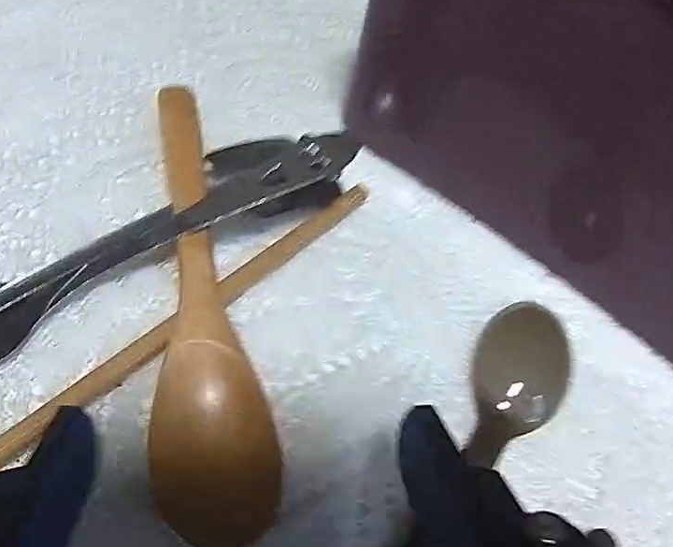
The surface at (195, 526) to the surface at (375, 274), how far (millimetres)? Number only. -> 92
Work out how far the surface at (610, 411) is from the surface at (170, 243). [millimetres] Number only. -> 145
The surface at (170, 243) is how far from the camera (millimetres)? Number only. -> 162
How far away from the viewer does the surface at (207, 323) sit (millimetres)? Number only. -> 137
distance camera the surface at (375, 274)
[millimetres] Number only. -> 173
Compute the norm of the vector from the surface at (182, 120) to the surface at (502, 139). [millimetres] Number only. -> 100
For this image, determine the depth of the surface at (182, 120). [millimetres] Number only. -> 173
